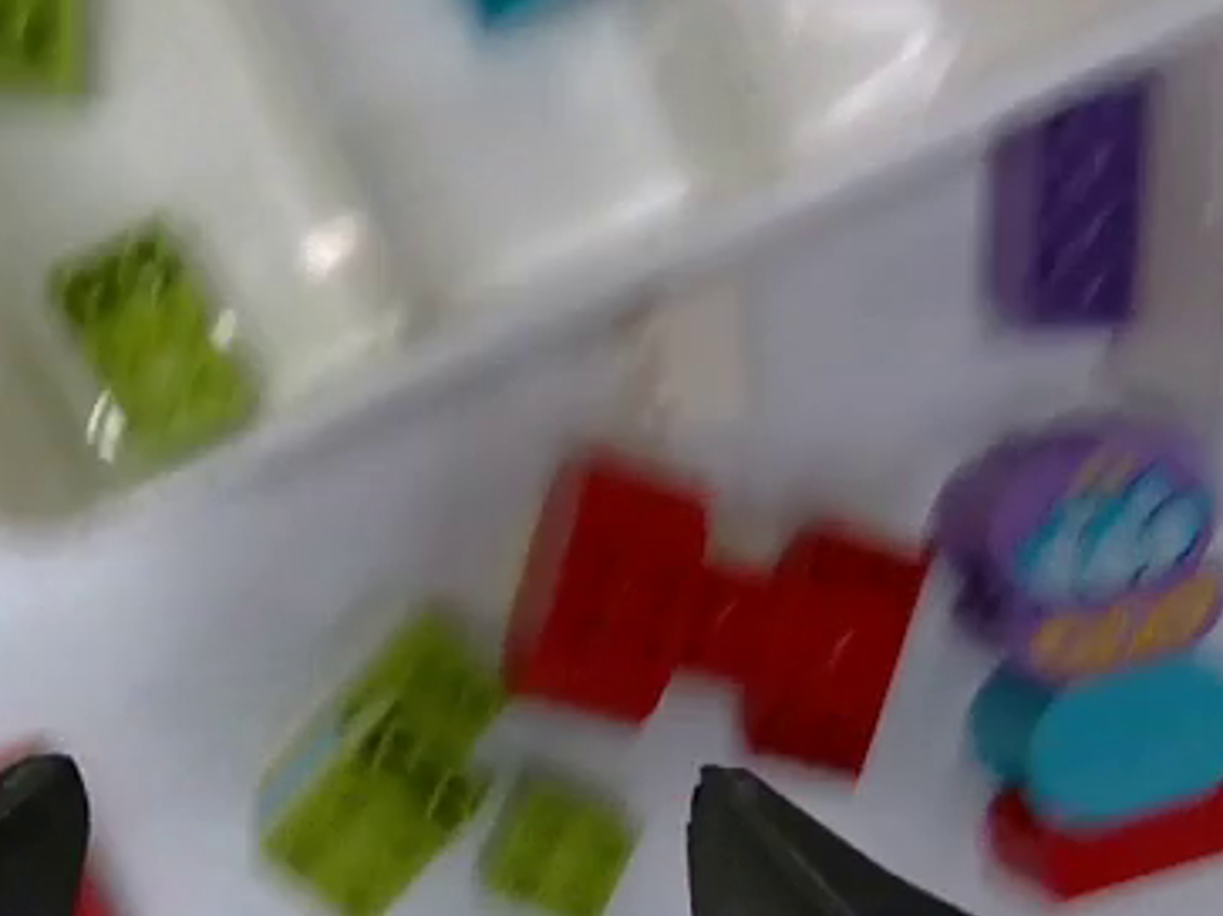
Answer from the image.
If the photo were cut vertically halfway between the purple lego seen at 1069,176 and the lime brick seen at 560,850, would the lime brick seen at 560,850 be on the right or left piece?

Left

To keep a tool well away from the purple lego seen at 1069,176, on which side of the lime brick seen at 560,850 should it wait, right or left in the image?

Left

